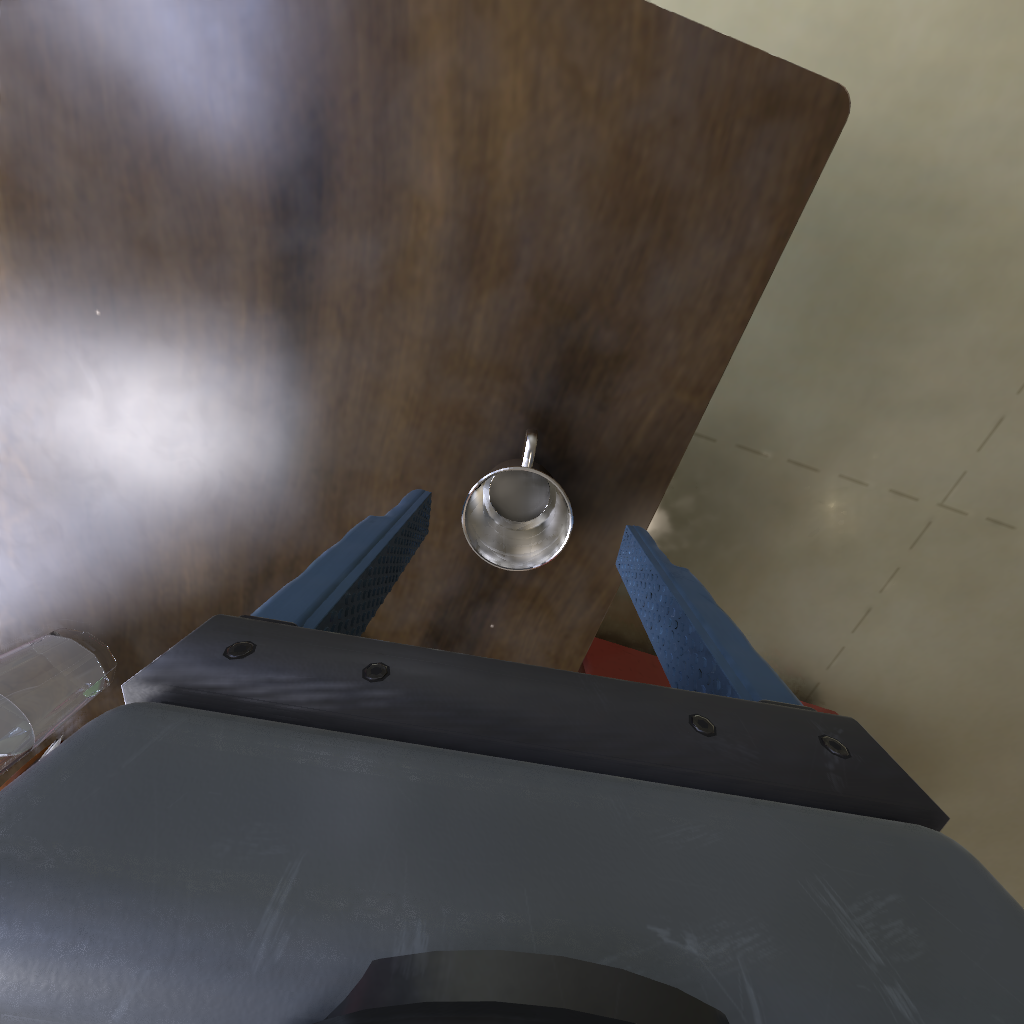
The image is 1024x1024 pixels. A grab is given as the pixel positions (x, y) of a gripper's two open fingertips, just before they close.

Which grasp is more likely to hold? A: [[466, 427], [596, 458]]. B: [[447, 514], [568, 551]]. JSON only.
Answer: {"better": "B", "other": "slips"}

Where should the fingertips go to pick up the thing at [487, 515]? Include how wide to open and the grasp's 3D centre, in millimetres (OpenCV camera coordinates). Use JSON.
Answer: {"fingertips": [[452, 497], [585, 509]], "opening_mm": 83, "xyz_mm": [4, -5, 242]}

